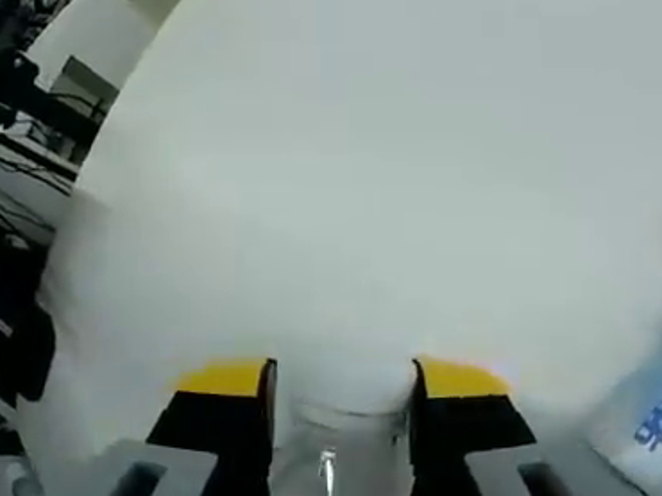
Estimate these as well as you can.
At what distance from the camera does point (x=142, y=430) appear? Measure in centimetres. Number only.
19
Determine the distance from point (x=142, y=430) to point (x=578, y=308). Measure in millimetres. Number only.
229
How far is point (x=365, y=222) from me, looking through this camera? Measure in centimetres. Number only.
16
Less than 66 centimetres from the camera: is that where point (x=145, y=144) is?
Yes.
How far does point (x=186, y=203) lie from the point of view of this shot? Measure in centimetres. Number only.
22
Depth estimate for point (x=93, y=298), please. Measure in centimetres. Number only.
25
